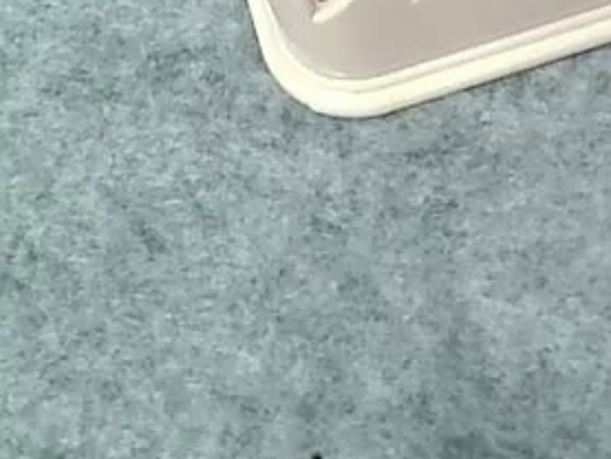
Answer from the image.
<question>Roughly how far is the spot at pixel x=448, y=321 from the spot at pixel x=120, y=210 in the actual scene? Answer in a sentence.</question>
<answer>It's about 6.0 centimeters.</answer>
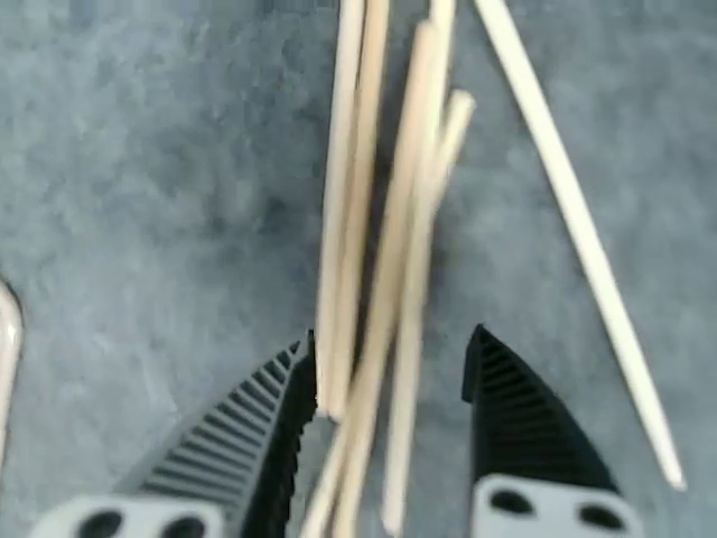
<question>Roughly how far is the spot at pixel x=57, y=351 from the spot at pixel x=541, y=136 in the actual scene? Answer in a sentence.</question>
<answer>It's about 15.9 centimeters.</answer>
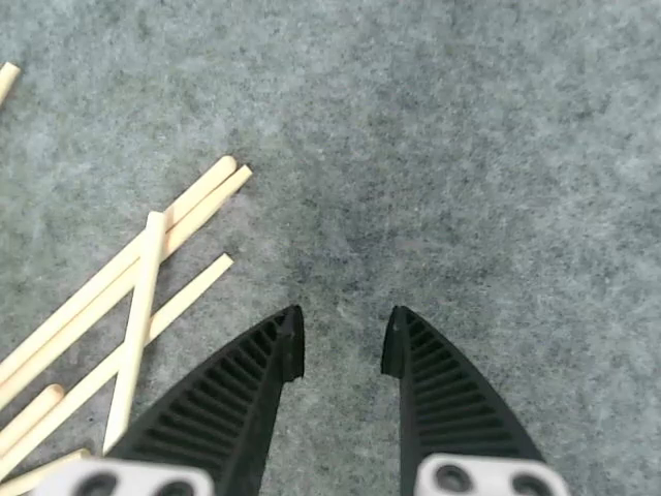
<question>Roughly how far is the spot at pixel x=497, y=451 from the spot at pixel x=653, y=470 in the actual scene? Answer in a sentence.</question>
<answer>It's about 8.5 centimeters.</answer>
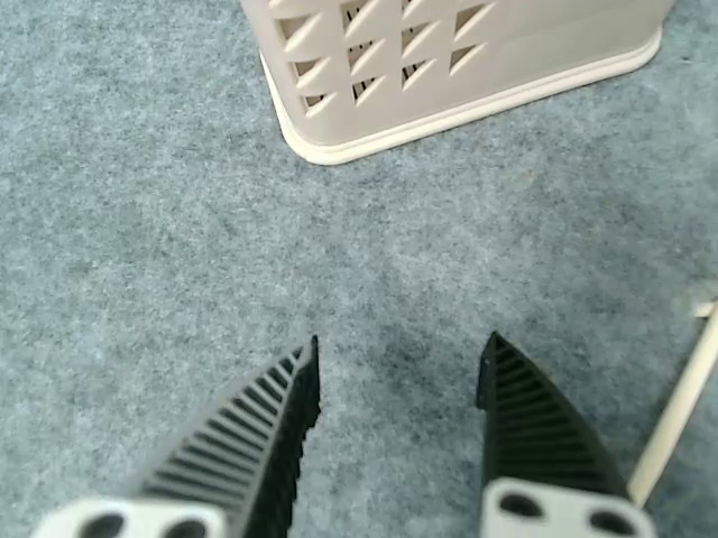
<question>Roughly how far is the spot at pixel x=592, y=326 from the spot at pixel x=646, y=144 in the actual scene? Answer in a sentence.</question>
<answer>It's about 6.4 centimeters.</answer>
